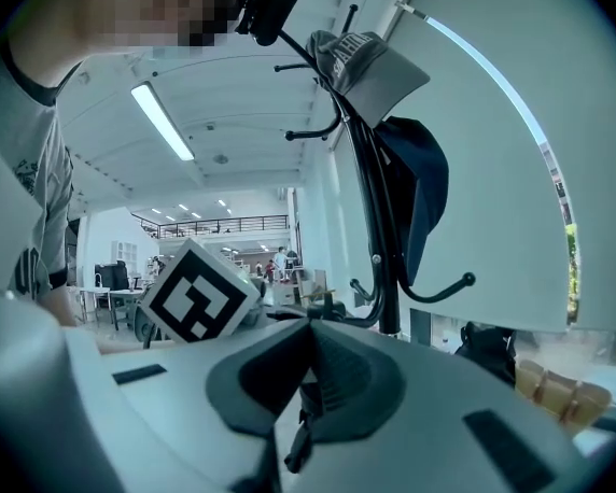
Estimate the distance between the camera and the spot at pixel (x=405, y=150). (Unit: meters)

0.17 metres

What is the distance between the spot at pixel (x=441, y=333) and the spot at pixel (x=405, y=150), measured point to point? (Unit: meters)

1.10 metres

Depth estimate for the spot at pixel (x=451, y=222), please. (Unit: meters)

0.59 metres

